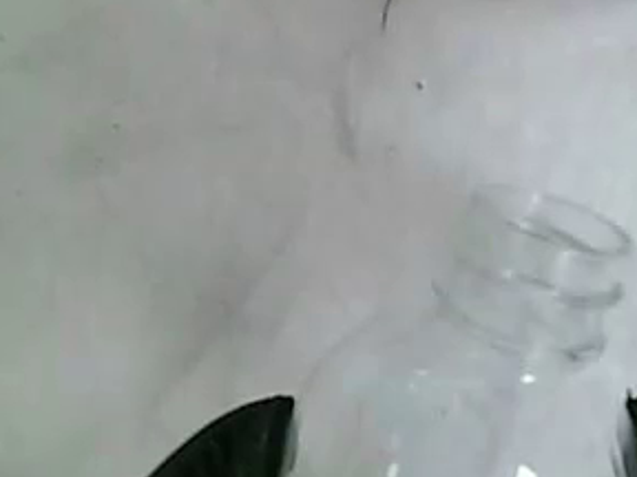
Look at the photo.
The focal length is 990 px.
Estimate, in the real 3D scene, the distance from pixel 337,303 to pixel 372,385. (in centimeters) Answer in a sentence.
The direct distance between pixel 337,303 and pixel 372,385 works out to 1.5 centimetres.
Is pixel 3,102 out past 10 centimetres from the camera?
Yes.
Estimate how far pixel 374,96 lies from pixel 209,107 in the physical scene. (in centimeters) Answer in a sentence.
The Euclidean distance from pixel 209,107 to pixel 374,96 measures 2.7 centimetres.
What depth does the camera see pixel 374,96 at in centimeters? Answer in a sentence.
In this image, the depth of pixel 374,96 is roughly 16.7 centimetres.
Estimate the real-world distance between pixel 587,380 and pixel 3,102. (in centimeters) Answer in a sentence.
The distance from pixel 587,380 to pixel 3,102 is 10.4 centimetres.
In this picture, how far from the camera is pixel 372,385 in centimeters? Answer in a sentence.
The estimated depth of pixel 372,385 from the camera is 16.0 centimetres.
